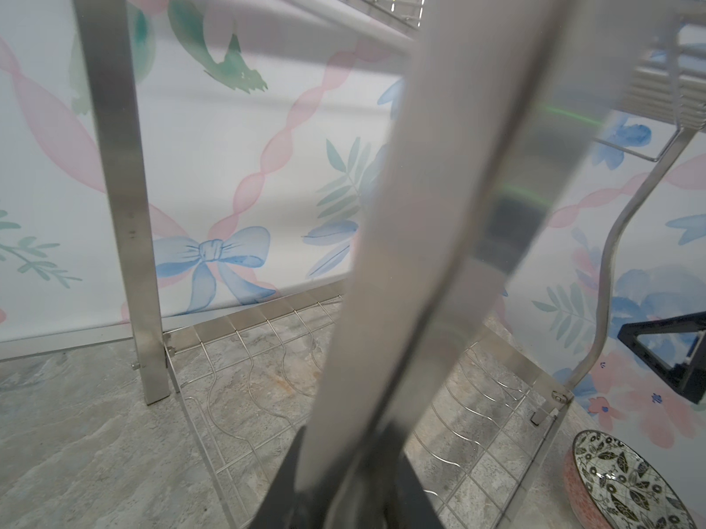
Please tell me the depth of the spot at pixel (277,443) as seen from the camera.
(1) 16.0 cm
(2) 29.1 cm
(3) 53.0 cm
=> 2
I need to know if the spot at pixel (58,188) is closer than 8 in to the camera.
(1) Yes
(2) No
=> 2
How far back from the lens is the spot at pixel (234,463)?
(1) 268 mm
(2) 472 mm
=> 1
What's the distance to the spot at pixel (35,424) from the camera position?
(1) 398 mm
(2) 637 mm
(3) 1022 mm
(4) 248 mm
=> 4
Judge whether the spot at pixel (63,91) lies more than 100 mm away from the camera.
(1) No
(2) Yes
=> 2
